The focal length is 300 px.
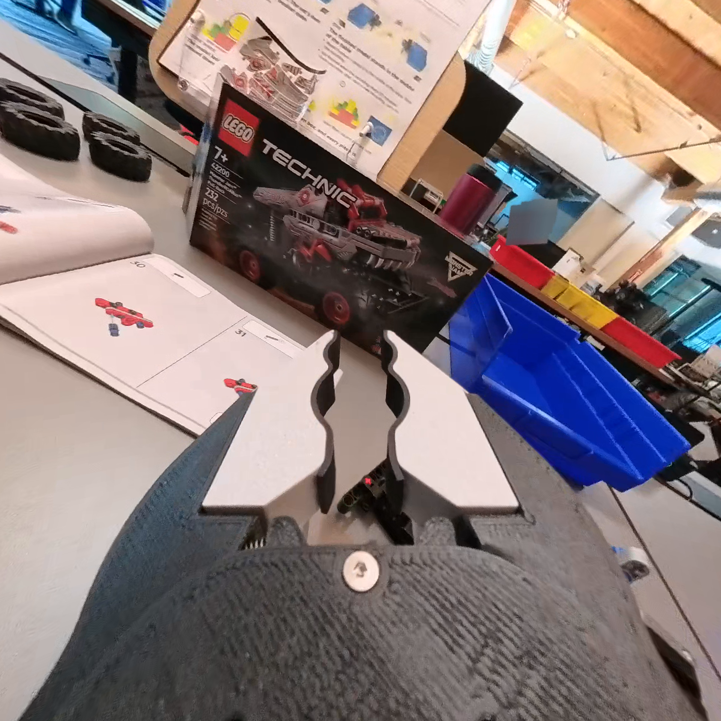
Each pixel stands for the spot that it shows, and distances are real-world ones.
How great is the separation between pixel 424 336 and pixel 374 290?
69mm

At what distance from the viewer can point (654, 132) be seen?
189.59 inches

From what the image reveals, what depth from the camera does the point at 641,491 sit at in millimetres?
428

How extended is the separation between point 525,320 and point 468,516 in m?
0.55

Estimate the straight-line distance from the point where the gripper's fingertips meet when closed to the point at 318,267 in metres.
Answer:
0.16

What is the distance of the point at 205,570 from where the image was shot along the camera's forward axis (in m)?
0.05

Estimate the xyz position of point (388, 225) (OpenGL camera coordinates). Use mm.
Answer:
(25, 117, -261)

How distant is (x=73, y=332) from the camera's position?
172 mm

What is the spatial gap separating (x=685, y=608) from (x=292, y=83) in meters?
0.68

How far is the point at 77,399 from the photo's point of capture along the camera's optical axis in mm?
151

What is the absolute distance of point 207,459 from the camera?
7.2 cm

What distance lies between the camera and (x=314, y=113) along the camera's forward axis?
36.1 centimetres

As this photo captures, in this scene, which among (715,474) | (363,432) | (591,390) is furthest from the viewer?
(715,474)

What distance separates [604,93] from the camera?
473.1 centimetres

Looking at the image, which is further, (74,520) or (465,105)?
(465,105)

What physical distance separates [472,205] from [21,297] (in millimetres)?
497

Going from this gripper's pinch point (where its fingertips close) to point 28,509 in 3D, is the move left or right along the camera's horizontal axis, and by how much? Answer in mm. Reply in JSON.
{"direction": "left", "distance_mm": 126}

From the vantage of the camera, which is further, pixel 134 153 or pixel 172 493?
pixel 134 153

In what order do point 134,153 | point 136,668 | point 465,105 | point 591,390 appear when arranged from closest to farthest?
point 136,668
point 134,153
point 591,390
point 465,105

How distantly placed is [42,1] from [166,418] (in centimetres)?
622.1

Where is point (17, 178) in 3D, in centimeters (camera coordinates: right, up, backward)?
(-28.0, 14.9, -24.7)

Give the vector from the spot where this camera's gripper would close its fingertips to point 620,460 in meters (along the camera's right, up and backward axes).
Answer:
(0.287, -0.125, -0.182)

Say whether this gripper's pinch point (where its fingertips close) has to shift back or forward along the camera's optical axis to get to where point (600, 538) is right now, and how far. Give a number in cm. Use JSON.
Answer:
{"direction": "back", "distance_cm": 9.5}

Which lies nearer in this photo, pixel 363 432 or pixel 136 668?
pixel 136 668

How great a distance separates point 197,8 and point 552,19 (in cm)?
629.4

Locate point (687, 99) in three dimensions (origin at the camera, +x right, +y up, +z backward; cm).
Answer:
(403.3, 321.9, -372.8)

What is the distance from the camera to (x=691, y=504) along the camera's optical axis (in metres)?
0.49
